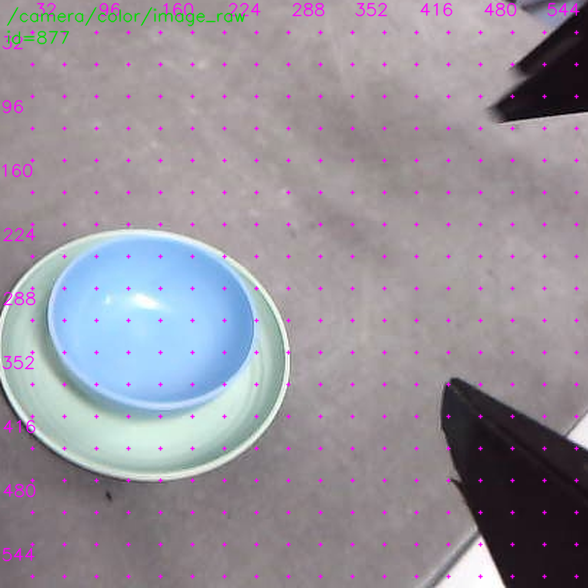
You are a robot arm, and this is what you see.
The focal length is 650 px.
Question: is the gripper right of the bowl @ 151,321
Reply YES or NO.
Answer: YES

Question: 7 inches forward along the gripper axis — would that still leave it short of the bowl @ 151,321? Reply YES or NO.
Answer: YES

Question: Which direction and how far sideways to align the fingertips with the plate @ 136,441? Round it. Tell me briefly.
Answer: About 2 inches to the left.

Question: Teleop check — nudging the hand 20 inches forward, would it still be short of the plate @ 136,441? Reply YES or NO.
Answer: NO

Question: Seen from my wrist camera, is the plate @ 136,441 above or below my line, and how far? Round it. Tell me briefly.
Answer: 8 inches down relative to the gripper axis.

